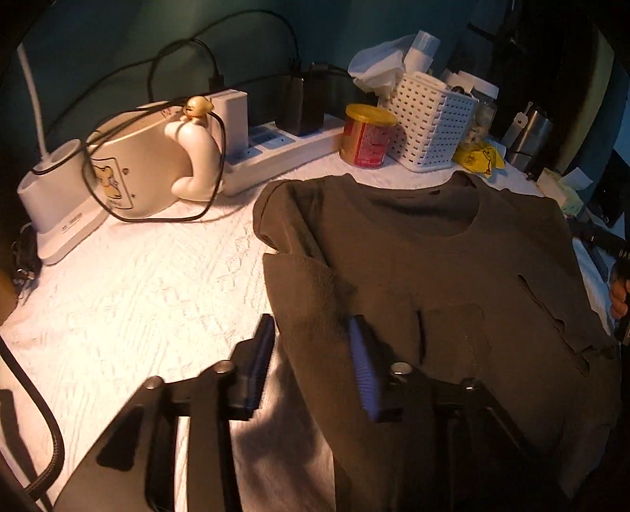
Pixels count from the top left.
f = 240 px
- How far are point (440, 109) and point (215, 254) from each other? Give it in inches.
= 10.3
- Please give distance of point (457, 258) from point (233, 397). Give it in inches.
= 7.5
- Tell me whether point (215, 254) is closer to the camera than point (249, 162). True or false?
= true
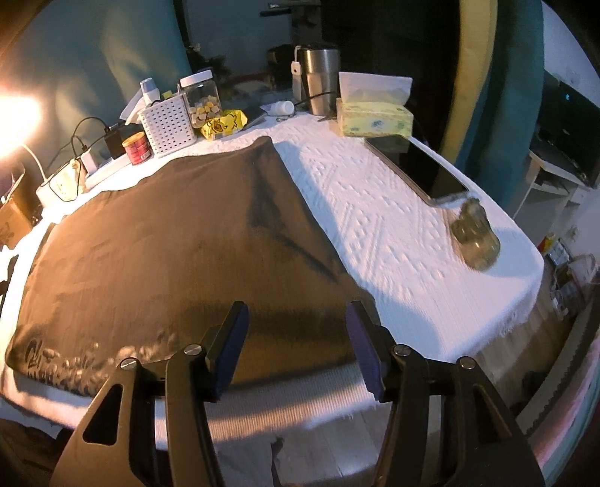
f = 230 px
- How far are point (425, 192) and point (386, 86) from each other? Give it in inches.
= 7.7
- Please give distance of point (234, 146) from point (456, 111). Give it in inches.
= 24.1
- Tell me whether point (169, 337) is closer to the camera than point (386, 86). True or false?
= true
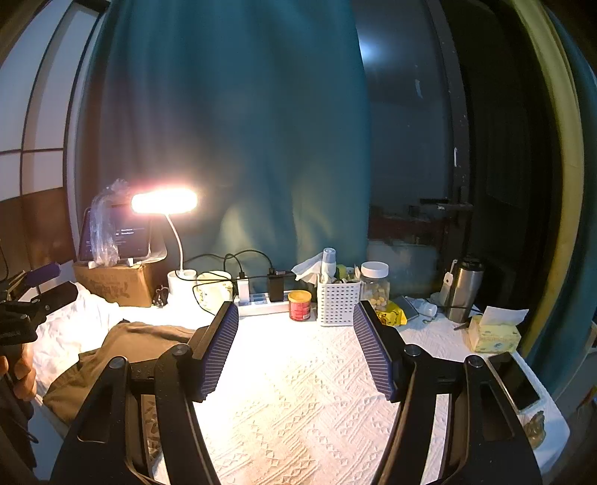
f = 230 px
- How far are point (419, 280) and point (323, 401) from each other? Give it in inches.
= 20.4
- Please give distance of point (277, 195) from point (141, 189). Give it in inches.
= 16.5
- Tell me whether point (323, 401) is closer to the camera than point (167, 101). True or false?
= true
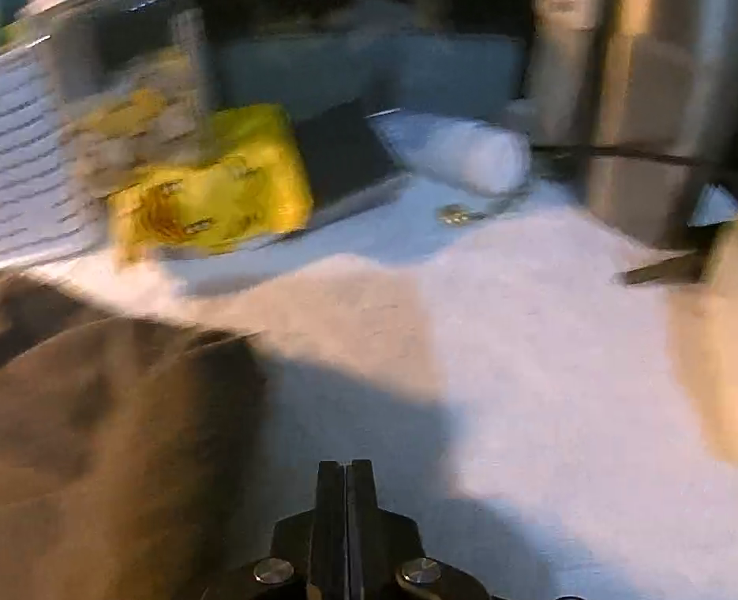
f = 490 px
- How far are point (3, 12) and point (277, 454) from each other? Give it in inches.
= 10.8
- Please give distance of point (591, 123) from point (219, 467). Give it in inches.
= 8.2
- Tell me whether point (3, 12) is closer to the camera than point (277, 454). True or false?
= false
